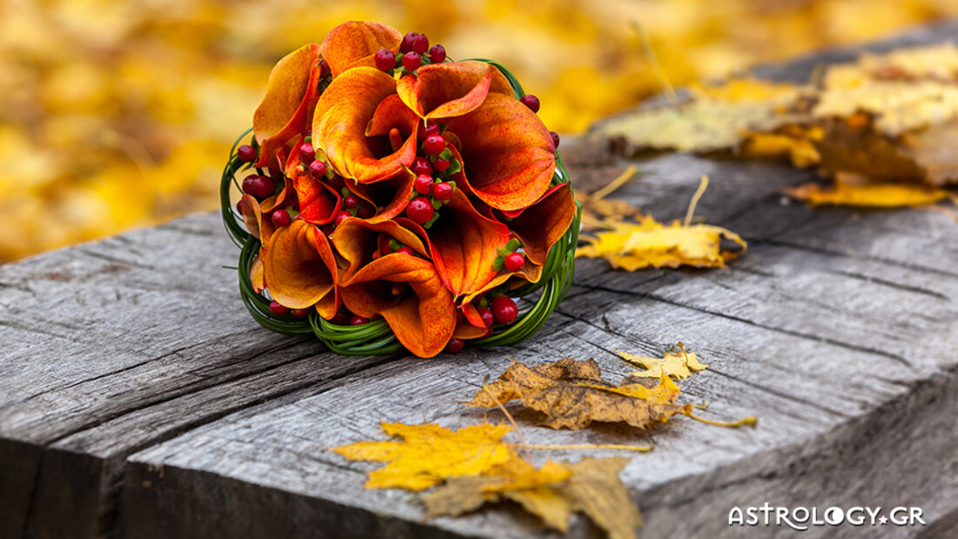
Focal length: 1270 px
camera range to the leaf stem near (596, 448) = 26 inches.
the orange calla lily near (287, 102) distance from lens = 30 inches.
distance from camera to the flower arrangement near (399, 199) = 29 inches.
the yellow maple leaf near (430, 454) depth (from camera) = 26 inches.
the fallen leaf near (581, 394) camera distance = 28 inches.
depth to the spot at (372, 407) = 28 inches.
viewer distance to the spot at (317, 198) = 30 inches.
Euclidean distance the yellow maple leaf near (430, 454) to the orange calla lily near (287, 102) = 10 inches.
